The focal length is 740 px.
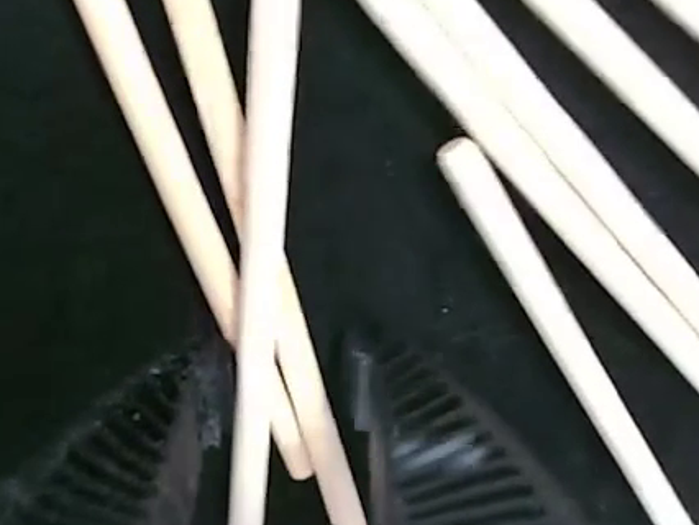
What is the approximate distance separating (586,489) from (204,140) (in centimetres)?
9.2

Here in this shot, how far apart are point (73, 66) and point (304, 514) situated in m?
0.085

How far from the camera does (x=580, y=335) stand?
12.3 cm

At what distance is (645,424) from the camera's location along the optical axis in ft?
0.445

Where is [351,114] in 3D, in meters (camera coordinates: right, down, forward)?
(0.000, -0.022, 0.109)

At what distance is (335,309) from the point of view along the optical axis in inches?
4.72

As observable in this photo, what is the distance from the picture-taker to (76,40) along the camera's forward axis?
10.2 centimetres

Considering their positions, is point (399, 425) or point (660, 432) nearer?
point (399, 425)

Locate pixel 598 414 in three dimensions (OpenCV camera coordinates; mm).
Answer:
(41, 25, 129)

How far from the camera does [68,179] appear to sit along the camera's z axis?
10.8 centimetres

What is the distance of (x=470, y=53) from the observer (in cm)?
10.6

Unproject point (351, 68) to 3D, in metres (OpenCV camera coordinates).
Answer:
(0.000, -0.028, 0.107)

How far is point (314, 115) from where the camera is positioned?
0.357 feet

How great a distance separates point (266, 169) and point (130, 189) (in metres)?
0.021

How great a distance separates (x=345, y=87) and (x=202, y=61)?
0.021 metres

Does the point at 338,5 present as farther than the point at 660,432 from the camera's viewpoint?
No

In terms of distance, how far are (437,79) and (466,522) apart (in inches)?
2.32

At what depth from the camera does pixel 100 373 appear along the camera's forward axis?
119mm

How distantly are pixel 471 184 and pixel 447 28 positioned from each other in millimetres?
23

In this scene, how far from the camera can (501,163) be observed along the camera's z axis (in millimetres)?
112
